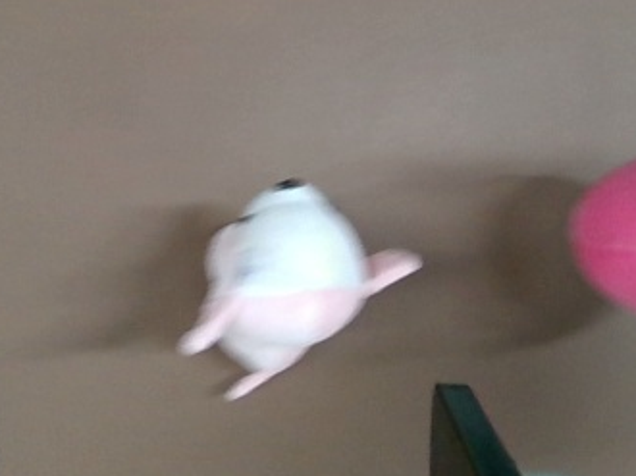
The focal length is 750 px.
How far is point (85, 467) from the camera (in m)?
0.597
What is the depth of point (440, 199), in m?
0.688
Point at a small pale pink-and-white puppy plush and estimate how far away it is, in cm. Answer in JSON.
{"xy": [293, 276], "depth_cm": 48.3}
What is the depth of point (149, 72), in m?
0.629
